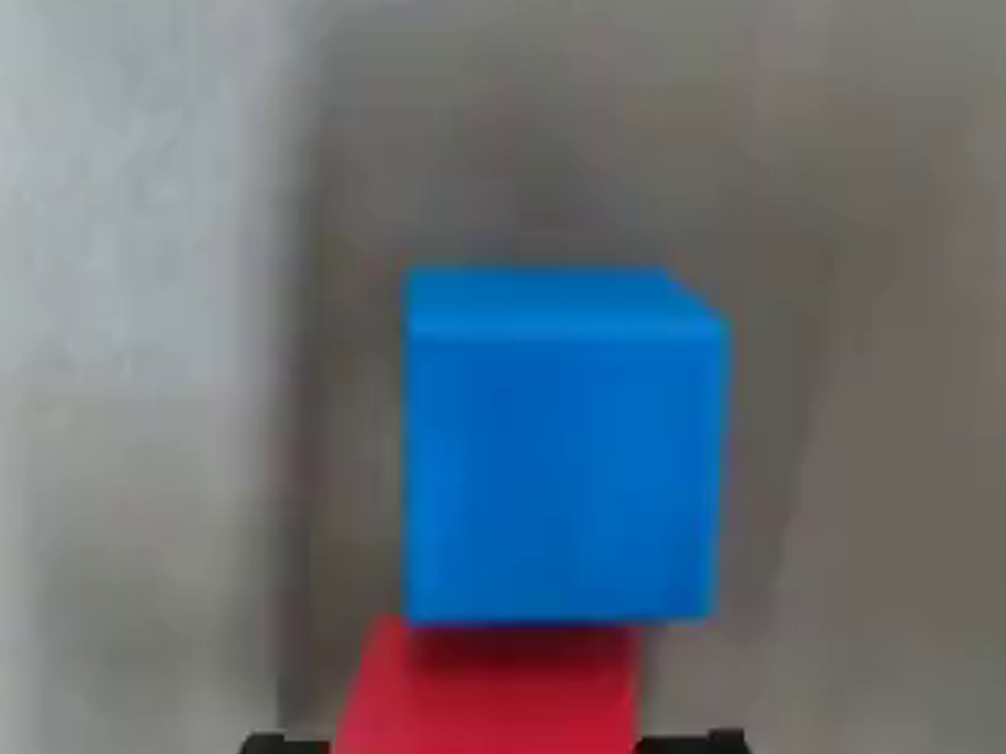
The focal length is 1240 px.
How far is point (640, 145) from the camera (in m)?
0.159
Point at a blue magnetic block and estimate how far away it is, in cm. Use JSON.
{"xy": [570, 391], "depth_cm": 13.2}
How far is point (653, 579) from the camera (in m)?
0.138
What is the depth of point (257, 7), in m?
0.149
